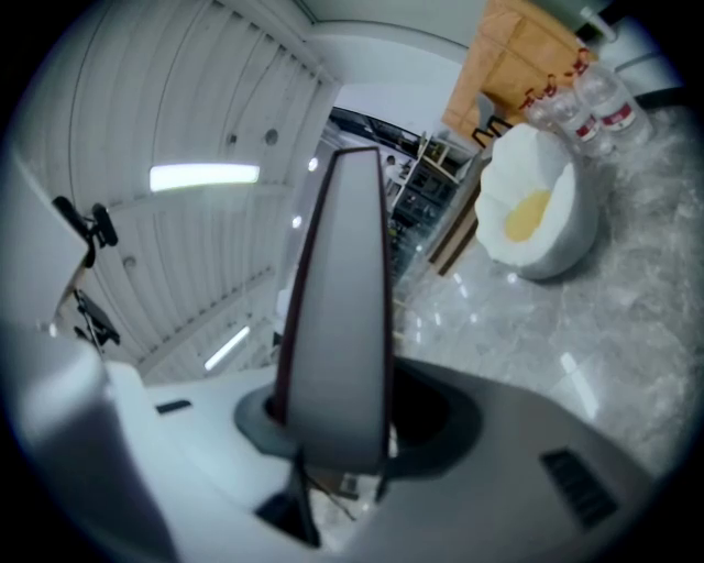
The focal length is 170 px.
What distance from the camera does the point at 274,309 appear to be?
4163 millimetres

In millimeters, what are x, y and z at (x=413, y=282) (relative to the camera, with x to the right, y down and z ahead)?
(1031, 122, 2807)

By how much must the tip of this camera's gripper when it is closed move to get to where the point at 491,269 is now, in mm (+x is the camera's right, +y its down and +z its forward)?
(1122, -95, 1012)

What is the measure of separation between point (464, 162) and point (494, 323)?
2933 mm

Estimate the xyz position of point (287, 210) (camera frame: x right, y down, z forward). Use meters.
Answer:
(-1.216, -1.175, 2.756)

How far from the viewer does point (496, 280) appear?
1009mm

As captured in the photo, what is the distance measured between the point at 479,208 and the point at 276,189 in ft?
8.617

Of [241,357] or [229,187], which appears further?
[241,357]

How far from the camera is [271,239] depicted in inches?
119.28

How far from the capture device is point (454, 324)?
126.2 centimetres

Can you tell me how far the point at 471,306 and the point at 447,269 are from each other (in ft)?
2.683

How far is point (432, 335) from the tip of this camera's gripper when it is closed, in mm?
1699

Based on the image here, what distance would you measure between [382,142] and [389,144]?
0.394 meters

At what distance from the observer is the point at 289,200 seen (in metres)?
2.668

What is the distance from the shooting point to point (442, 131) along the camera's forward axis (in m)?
1.927

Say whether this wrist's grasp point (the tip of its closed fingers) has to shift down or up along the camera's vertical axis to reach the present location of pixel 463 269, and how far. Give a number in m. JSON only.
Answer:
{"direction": "up", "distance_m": 0.108}

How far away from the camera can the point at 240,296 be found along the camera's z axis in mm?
2717

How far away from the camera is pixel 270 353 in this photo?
4.844m

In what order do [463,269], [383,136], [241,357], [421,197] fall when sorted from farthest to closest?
[383,136], [241,357], [421,197], [463,269]

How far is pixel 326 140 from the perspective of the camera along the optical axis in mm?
5796

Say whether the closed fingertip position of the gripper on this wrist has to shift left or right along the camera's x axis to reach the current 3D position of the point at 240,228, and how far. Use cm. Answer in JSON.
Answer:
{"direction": "left", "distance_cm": 173.3}

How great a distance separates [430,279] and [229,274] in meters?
3.223

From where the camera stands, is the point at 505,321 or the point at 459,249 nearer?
the point at 505,321

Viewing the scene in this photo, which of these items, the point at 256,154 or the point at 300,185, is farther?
the point at 300,185

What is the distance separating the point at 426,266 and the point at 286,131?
3001 mm

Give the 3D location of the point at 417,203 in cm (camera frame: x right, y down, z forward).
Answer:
(116.5, -132.2, 280.6)

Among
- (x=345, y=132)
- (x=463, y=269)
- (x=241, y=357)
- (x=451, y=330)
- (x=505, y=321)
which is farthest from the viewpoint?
(x=345, y=132)
